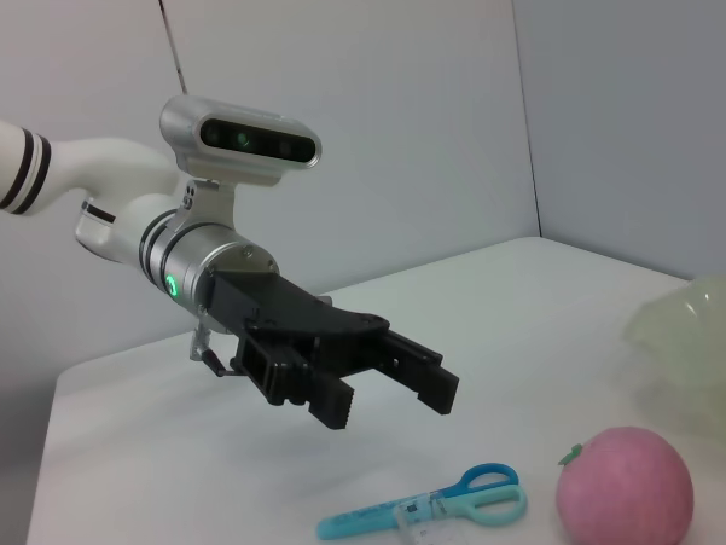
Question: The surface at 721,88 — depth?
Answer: 0.603 m, roughly.

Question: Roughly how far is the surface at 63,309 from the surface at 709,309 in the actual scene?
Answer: Best guess: 0.634 m.

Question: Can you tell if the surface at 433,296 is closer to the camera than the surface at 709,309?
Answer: No

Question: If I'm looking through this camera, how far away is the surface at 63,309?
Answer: Its depth is about 0.799 m.

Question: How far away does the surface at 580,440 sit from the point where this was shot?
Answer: Somewhere near 0.475 m.

